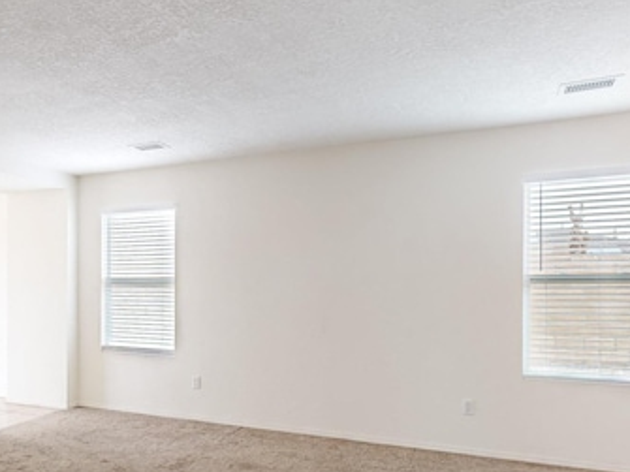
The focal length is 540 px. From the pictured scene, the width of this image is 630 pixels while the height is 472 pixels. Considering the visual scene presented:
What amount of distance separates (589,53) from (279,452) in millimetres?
3477

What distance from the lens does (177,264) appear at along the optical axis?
5543 mm

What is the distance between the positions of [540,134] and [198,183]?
10.3ft

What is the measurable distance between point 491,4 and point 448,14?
0.19 metres

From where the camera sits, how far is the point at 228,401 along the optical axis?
5185 mm

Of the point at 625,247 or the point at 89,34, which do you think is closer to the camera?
the point at 89,34

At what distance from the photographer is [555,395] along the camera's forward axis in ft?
13.6

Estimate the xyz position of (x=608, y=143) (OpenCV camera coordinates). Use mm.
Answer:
(2156, -655, 4244)

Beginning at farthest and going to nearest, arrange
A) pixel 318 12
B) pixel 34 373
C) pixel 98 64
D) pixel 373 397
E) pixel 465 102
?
pixel 34 373 → pixel 373 397 → pixel 465 102 → pixel 98 64 → pixel 318 12

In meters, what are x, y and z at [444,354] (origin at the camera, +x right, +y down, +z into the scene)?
(1.06, 1.00, 4.48)

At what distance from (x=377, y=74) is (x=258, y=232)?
7.45 feet

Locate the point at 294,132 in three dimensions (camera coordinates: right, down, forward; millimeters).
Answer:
(-184, -831, 4562)

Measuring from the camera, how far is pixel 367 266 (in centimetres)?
481

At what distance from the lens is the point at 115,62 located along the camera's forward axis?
122 inches

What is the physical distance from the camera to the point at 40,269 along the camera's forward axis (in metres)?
5.94

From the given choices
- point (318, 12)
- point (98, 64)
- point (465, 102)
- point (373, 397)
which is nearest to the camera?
point (318, 12)

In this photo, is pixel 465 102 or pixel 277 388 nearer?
pixel 465 102

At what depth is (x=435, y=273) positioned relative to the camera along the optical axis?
4577 mm

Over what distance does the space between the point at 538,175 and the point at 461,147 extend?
0.64 m

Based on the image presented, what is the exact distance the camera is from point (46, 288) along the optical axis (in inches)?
232

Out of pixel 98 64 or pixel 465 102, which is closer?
pixel 98 64

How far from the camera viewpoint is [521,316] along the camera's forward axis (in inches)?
169

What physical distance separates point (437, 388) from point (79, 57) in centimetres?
355
